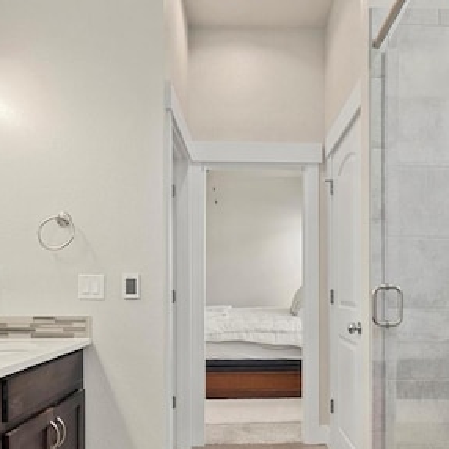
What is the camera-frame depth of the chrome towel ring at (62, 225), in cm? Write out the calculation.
Edge pixels: (36, 231), (76, 231)
Actual span across the line of sight ≈ 19.0 cm
Span in pixels = 76 - 36 = 40 px
Focal length ≈ 510 px
Distance from the camera = focal length · actual span / span in pixels = 510 · 19.0 / 40 = 242.2 cm
